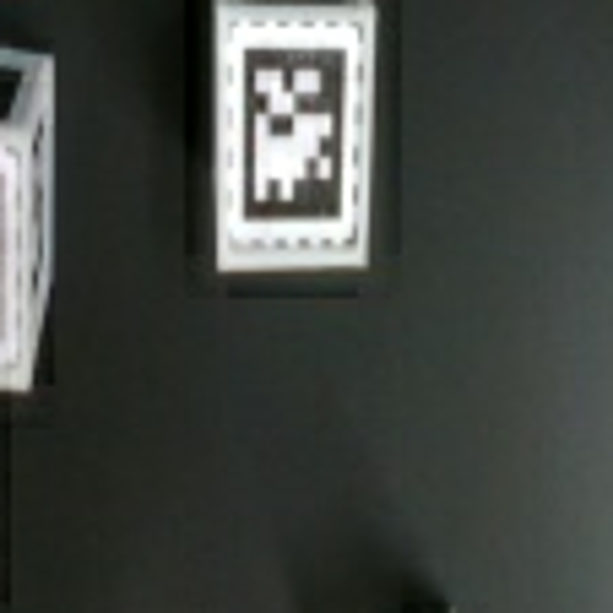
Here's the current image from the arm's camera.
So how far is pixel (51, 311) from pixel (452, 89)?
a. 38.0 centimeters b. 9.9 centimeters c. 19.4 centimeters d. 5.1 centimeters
b

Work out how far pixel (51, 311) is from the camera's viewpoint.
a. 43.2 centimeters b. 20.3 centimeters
b

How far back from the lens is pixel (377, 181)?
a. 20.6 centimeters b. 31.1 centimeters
a

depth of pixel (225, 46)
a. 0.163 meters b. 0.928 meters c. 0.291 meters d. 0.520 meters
a

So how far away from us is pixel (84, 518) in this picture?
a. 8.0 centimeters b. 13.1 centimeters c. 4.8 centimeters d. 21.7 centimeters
d

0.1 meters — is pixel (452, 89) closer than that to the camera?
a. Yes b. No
b

